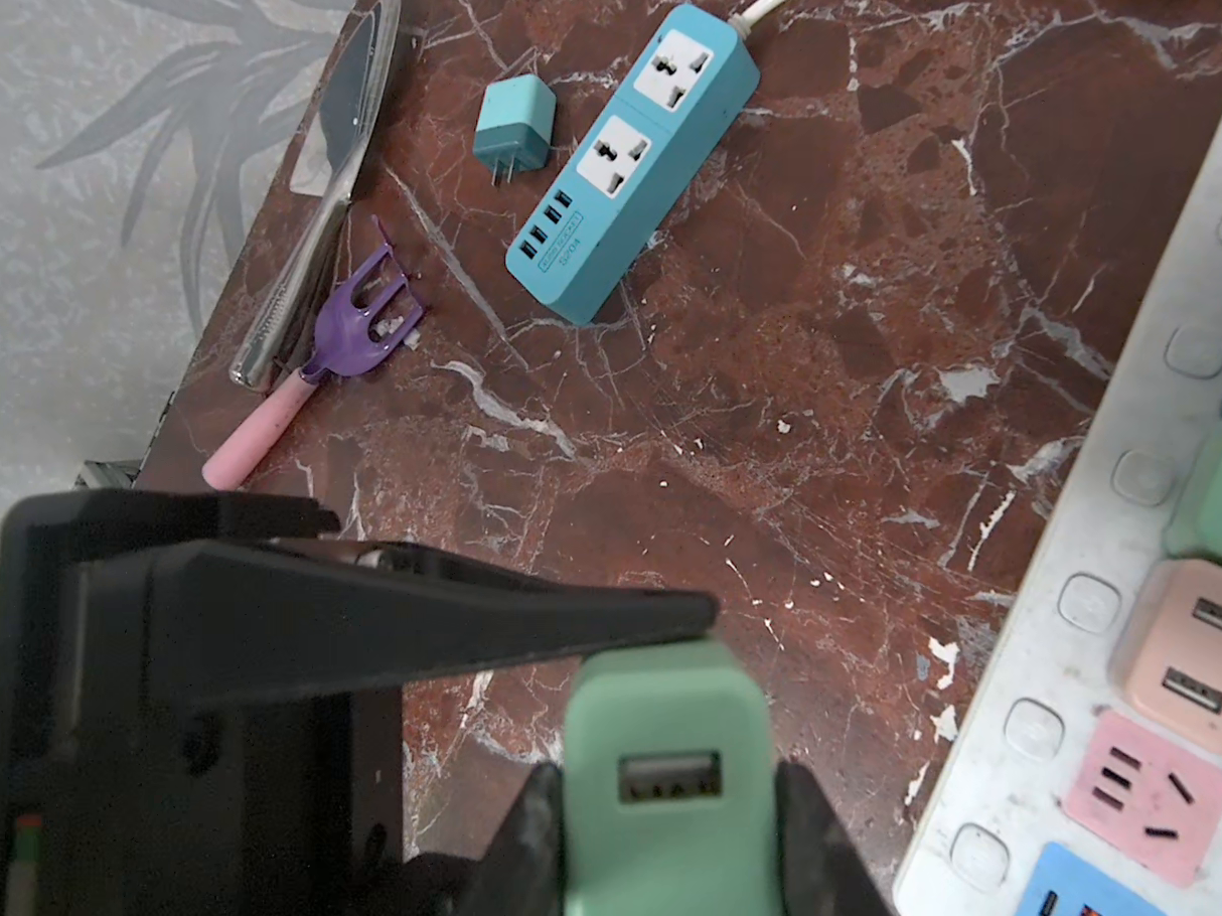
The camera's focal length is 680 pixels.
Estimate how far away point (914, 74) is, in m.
0.32
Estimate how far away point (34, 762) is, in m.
0.09
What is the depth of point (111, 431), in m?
0.61
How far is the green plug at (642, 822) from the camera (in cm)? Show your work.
Actual size ≈ 2.5 cm
Edge pixels: (564, 823), (776, 821)
Apparent size = √((776 - 564)² + (823 - 821)²) = 212 px
Depth = focal length × actual size / apparent size = 680 × 2.5 / 212 = 8.0 cm
